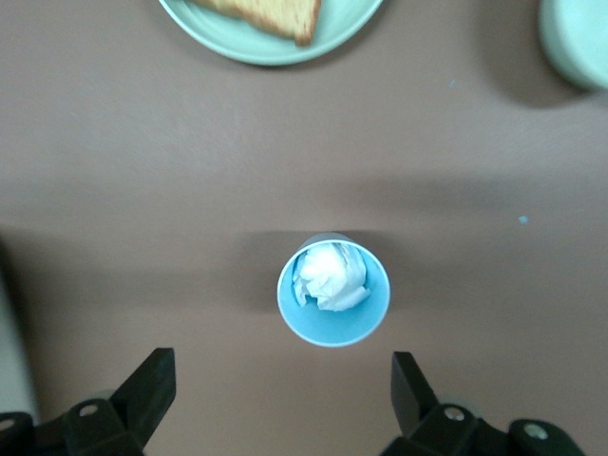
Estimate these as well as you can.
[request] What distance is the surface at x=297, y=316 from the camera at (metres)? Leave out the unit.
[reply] 0.277
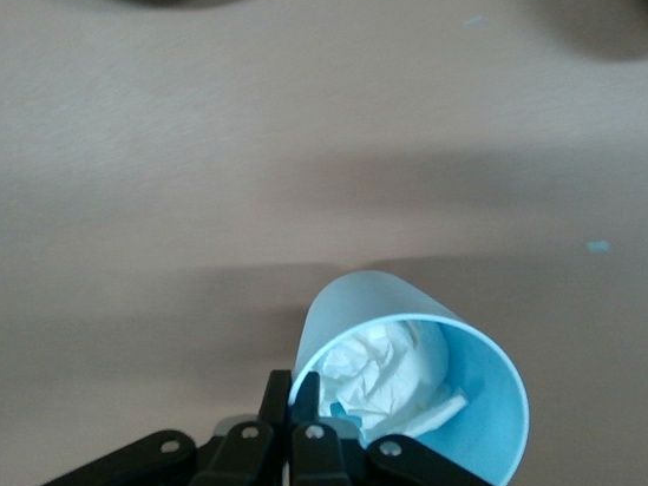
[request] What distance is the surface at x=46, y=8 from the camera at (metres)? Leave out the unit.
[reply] 0.210
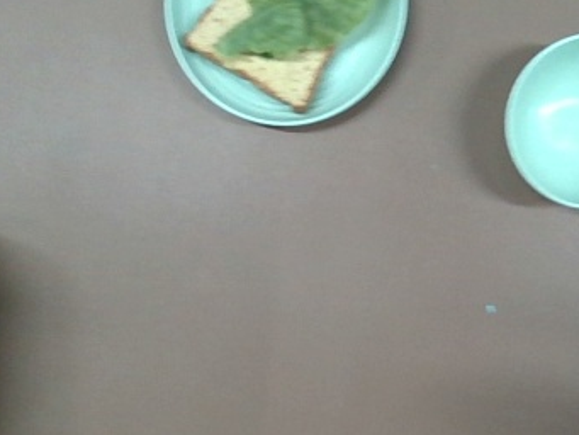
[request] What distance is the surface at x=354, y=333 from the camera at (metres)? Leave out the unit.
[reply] 0.578
